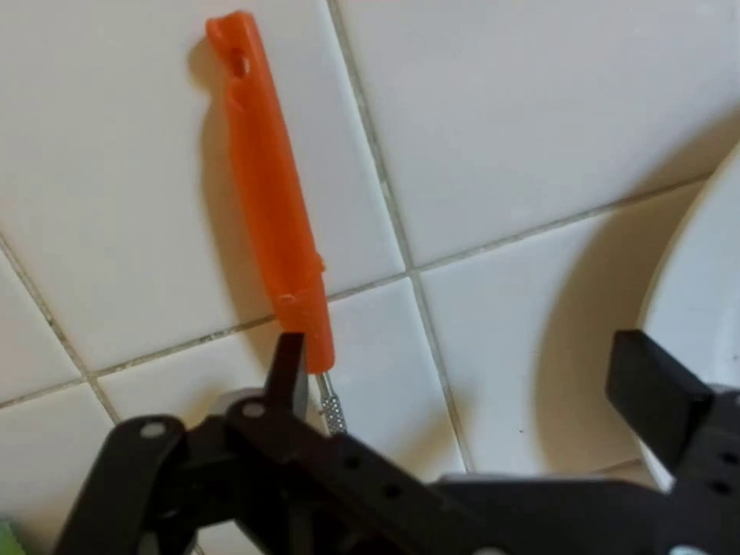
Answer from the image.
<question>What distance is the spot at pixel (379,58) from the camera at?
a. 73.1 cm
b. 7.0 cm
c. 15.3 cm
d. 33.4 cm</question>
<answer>c.</answer>
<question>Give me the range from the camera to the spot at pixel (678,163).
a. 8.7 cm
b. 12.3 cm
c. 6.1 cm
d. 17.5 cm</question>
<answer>d.</answer>
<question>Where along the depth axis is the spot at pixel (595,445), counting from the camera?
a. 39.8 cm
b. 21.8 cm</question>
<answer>b.</answer>
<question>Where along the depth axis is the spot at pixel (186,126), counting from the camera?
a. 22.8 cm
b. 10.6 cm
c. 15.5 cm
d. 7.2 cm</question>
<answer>c.</answer>
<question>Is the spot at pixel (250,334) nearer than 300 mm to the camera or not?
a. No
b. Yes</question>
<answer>b.</answer>
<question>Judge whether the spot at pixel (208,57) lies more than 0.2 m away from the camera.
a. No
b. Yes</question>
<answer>a.</answer>
